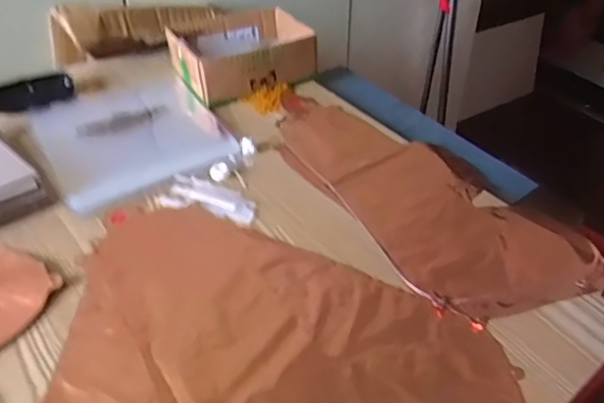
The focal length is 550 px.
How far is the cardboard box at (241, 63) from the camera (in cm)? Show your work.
Edges: (175, 68), (316, 36)
True size ≈ 22.0 cm
Apparent size = √((316 - 175)² + (68 - 36)²) = 145 px
Depth = focal length · true size / apparent size = 550 · 22.0 / 145 = 83.4 cm
